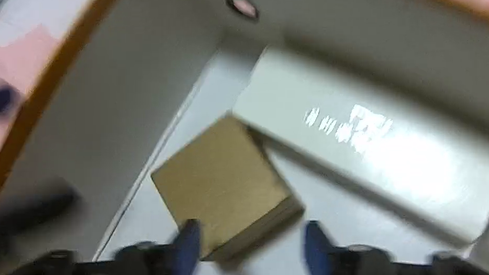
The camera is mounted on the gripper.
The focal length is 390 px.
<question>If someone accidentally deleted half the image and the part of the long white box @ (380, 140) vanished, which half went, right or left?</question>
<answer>right</answer>
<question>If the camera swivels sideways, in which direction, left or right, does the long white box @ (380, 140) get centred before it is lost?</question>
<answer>right</answer>
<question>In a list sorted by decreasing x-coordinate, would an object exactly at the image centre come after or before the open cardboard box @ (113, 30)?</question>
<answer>before</answer>
